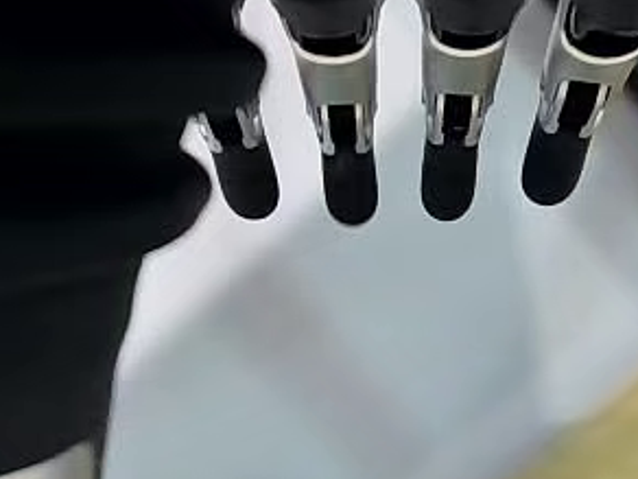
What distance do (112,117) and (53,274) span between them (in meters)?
0.013

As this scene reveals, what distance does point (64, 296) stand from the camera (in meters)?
0.058

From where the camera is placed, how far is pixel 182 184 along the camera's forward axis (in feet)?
0.202

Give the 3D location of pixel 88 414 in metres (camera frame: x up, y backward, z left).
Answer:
(-0.016, -0.065, 0.021)

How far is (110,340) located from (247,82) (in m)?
0.026

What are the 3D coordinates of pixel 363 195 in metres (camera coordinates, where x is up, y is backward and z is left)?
(0.011, -0.179, -0.012)

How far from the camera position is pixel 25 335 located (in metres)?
0.058

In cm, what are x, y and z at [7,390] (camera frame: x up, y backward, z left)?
(-1.2, -5.9, 2.5)

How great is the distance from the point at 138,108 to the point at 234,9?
0.012 metres

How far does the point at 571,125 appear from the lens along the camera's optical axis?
144 millimetres

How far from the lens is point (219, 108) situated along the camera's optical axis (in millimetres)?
61

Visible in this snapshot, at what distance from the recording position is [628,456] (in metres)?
0.208

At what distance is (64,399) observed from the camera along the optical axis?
6.2 centimetres

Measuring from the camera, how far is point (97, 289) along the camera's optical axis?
0.198ft

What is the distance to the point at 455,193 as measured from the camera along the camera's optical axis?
17.3 cm
